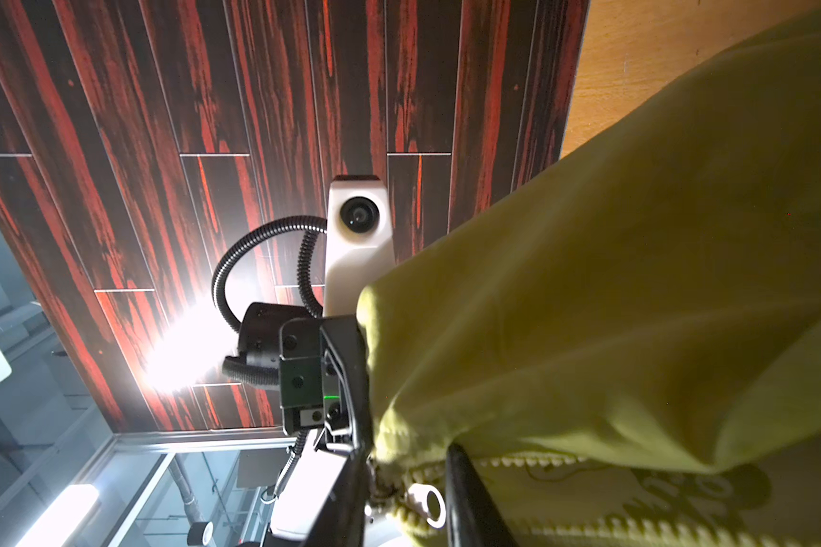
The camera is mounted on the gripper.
**Estimate the left/right move needed to align the gripper with the zipper teeth at (632, 542).**
Right 58 mm

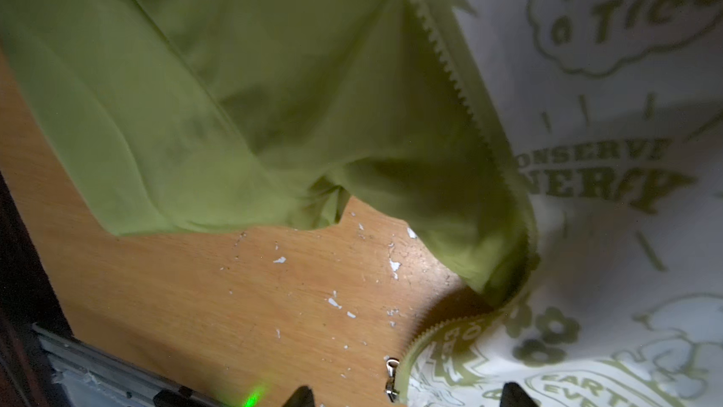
**Estimate the left/right move needed to align the gripper with the pale zipper slider.**
Left 10 mm

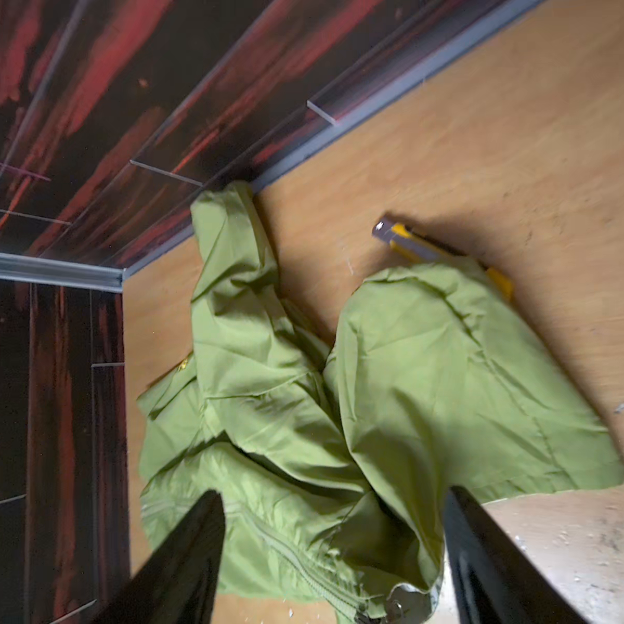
**Estimate the left/right move needed to align the gripper with the zipper teeth at (289, 555).**
Left 35 mm

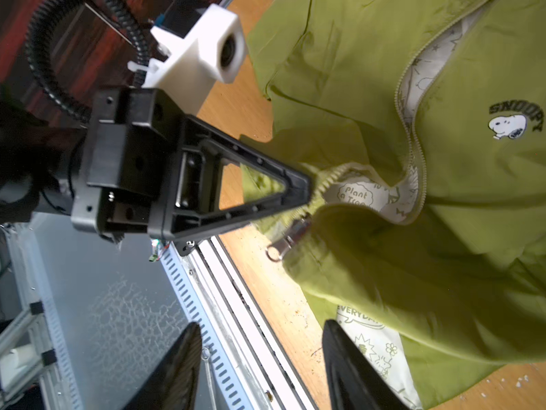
**Estimate the left/right move needed to align the gripper with the white chest logo.**
Right 287 mm

